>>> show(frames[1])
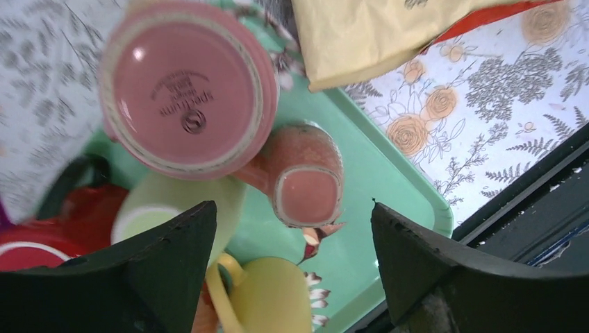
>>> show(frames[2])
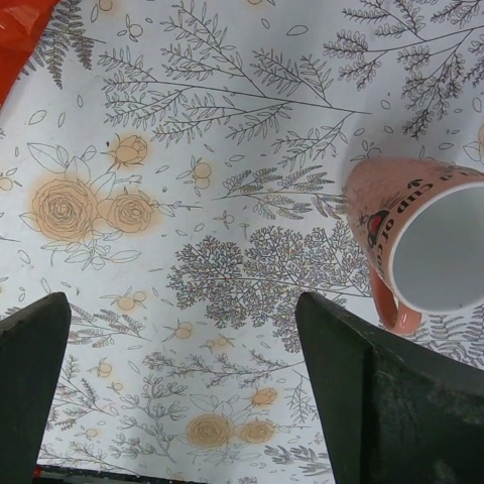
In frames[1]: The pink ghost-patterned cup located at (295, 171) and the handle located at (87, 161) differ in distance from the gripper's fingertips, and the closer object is the pink ghost-patterned cup.
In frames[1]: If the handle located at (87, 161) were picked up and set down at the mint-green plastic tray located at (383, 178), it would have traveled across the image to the right.
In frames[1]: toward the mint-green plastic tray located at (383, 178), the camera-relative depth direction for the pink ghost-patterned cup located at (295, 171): farther
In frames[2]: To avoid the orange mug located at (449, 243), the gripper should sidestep left.
